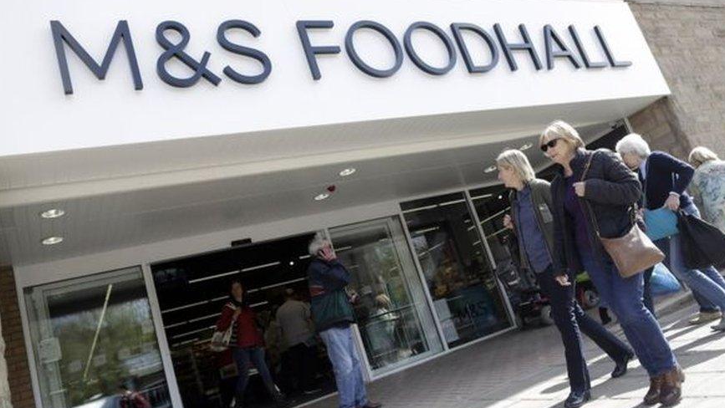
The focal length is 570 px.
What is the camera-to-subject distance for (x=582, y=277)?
8063 mm

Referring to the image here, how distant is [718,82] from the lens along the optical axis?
898 cm

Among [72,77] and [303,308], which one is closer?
[72,77]

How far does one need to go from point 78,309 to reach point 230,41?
3877 mm

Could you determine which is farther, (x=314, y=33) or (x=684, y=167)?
(x=314, y=33)

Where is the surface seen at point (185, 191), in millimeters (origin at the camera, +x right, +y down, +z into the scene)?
(-1754, -128, 5641)

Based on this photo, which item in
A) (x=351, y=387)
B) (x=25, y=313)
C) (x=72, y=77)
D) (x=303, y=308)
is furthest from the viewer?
(x=303, y=308)

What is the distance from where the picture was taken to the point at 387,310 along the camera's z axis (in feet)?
28.5

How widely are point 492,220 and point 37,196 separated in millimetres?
7212

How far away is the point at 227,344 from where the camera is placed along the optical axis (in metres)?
7.44

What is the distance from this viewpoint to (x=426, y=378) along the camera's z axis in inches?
265

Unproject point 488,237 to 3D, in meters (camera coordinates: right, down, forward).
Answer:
(2.16, 0.58, 9.82)

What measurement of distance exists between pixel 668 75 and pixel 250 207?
6282 mm

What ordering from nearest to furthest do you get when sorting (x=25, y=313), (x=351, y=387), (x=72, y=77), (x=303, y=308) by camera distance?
(x=72, y=77) < (x=351, y=387) < (x=25, y=313) < (x=303, y=308)

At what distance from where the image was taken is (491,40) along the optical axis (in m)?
6.80

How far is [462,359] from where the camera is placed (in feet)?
24.6

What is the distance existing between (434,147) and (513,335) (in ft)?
11.3

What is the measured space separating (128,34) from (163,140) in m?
0.94

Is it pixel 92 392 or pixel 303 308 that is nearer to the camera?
pixel 92 392

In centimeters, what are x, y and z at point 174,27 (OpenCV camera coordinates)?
(-162, -152, 494)

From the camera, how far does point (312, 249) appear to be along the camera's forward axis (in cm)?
535

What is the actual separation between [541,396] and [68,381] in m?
5.27

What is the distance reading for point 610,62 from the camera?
25.3 ft
